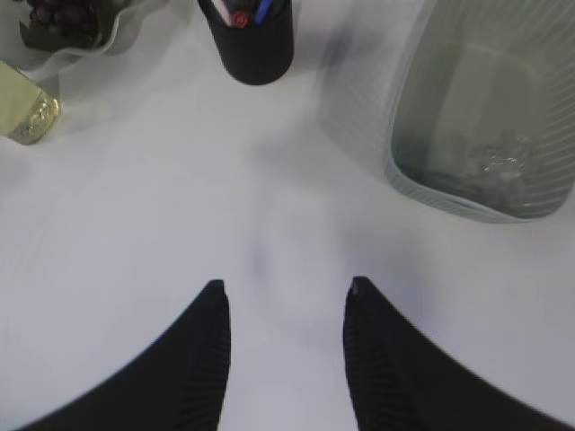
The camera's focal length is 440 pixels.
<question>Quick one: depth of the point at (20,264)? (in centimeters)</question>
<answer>Approx. 45.8 cm.</answer>
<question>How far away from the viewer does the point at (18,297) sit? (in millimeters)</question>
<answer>Approx. 452 mm.</answer>
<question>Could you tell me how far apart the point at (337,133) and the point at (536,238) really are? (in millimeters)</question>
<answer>Approx. 222 mm.</answer>
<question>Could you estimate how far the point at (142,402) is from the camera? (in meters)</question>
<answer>Approx. 0.066 m.</answer>
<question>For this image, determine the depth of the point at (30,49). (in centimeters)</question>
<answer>Approx. 46.0 cm.</answer>
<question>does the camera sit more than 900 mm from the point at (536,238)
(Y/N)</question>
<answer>N.</answer>
